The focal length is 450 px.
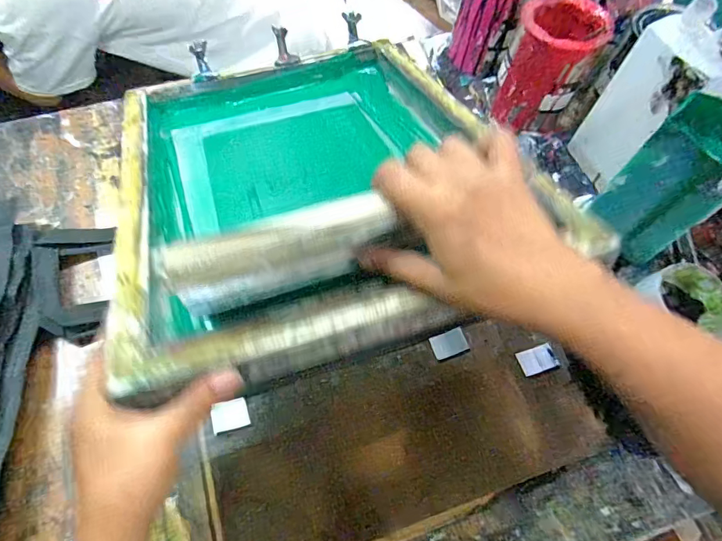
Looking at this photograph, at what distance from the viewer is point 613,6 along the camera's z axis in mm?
599

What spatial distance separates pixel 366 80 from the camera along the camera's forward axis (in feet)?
2.174

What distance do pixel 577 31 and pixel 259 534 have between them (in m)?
0.676

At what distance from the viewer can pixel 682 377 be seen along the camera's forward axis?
0.905 feet

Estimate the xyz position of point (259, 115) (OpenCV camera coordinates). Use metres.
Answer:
(-0.147, -0.226, 0.635)

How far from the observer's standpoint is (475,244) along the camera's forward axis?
0.911 feet

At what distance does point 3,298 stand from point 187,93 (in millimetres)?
358

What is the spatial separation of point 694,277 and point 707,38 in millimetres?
255

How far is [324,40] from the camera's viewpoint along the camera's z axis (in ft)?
2.669

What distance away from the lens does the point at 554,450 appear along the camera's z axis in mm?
490

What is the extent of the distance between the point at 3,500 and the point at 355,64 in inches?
26.60

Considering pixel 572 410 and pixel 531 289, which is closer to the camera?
pixel 531 289

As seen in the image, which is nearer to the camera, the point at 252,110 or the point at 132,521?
the point at 132,521

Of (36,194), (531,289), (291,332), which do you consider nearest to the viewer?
(531,289)

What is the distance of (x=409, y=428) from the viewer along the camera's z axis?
1.626ft

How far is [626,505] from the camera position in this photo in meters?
0.469

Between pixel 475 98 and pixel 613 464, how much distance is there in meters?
0.525

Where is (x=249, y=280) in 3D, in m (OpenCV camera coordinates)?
(-0.083, 0.007, 0.328)

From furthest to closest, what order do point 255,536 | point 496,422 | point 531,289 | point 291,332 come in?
point 496,422 → point 255,536 → point 291,332 → point 531,289

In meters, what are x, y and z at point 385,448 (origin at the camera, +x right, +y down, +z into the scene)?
(0.025, 0.187, 0.485)

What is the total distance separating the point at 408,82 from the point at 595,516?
0.547m

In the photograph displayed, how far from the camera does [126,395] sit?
296mm

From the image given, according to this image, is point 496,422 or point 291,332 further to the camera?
point 496,422
